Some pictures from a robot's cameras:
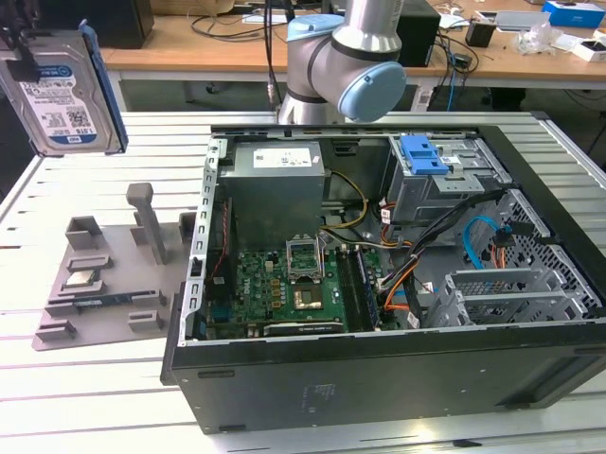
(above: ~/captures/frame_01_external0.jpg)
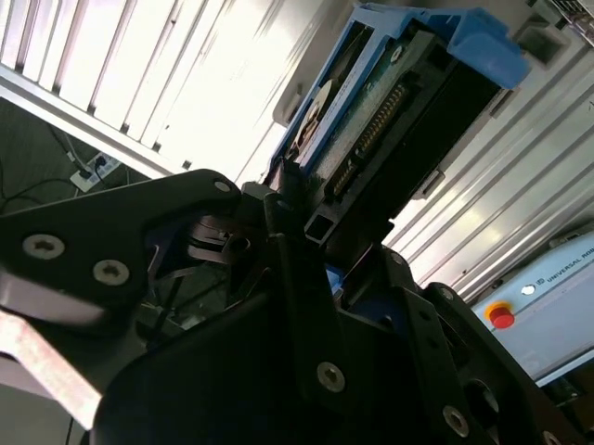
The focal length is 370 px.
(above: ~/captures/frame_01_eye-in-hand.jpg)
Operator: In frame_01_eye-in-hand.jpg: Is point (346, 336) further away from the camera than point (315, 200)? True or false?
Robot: false
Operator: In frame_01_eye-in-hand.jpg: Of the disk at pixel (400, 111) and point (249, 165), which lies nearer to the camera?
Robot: the disk at pixel (400, 111)
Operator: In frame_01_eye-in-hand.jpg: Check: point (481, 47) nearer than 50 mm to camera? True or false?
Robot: false
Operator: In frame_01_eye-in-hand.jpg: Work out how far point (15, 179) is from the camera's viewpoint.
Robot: 1394 mm
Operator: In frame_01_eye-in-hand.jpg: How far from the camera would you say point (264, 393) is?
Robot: 64 mm
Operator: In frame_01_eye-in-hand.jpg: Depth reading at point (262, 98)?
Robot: 404 mm
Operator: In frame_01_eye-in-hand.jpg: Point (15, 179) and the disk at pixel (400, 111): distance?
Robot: 1701 mm
